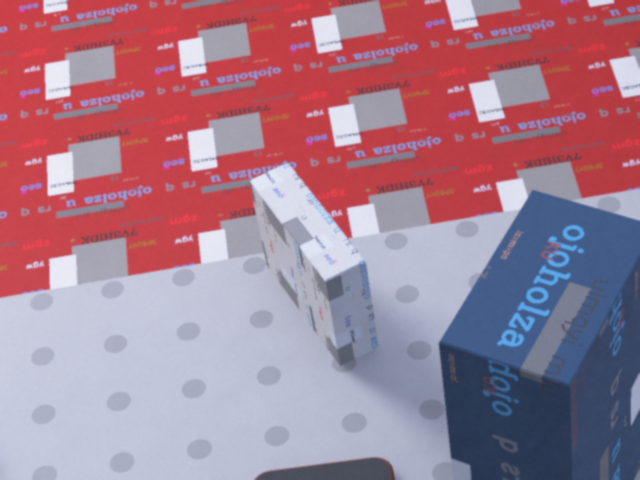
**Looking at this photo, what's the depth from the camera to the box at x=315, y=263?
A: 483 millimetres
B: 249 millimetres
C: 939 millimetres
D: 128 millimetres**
C

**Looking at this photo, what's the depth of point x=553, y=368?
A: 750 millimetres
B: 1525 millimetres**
A

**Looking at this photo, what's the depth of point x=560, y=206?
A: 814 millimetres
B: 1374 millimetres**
A

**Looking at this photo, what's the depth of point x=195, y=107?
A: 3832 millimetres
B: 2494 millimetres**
B

